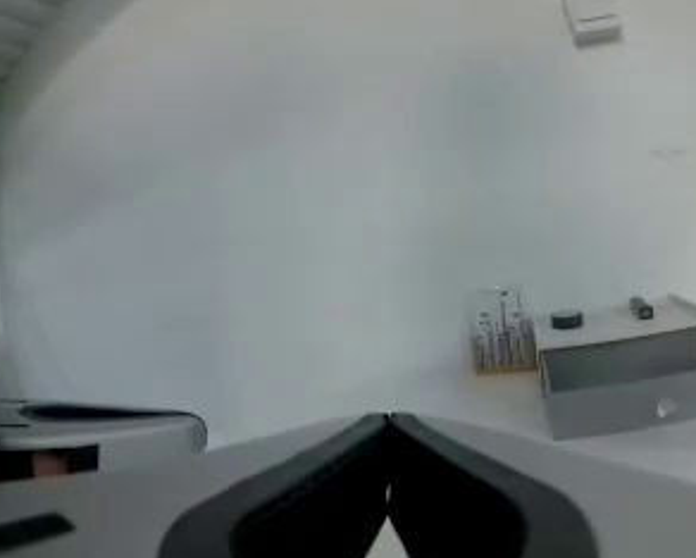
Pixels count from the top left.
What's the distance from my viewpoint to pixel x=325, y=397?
76.9 centimeters.
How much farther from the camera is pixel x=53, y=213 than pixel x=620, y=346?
91.4 centimeters.
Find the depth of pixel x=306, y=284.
76.2 centimeters.
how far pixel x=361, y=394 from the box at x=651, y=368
47.8 centimeters.
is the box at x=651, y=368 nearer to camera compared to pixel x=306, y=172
Yes.
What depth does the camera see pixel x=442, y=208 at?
62.0 centimeters.
